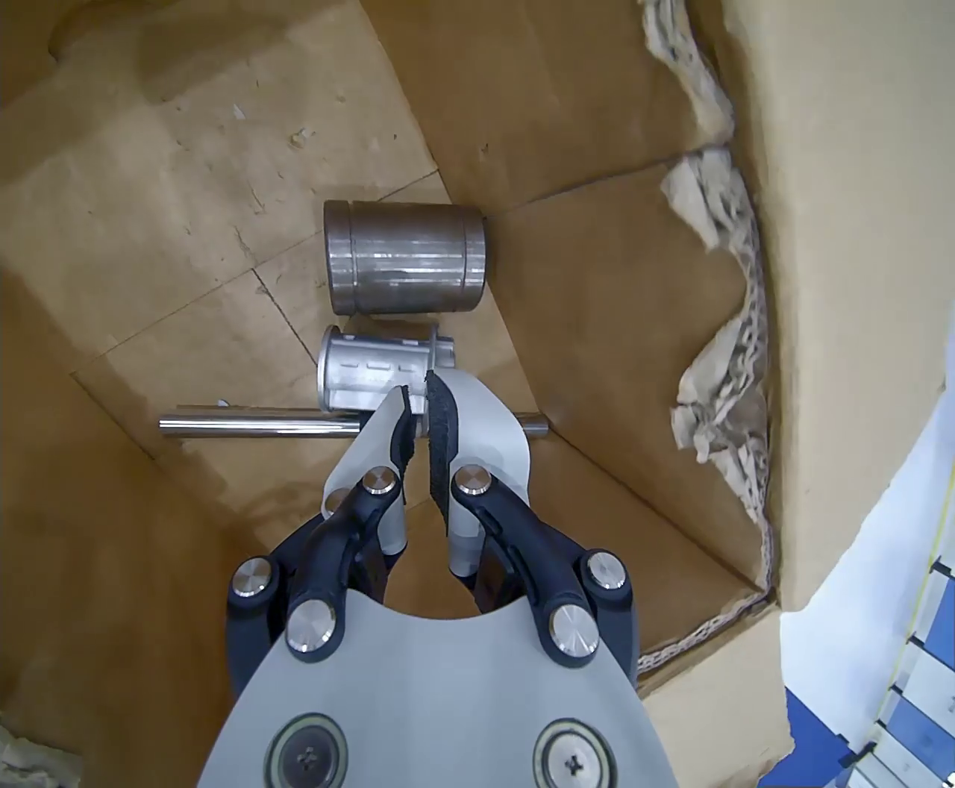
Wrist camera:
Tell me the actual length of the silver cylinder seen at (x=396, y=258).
6.8cm.
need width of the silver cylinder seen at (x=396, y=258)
4.8cm.
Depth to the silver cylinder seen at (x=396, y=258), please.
15.2cm.
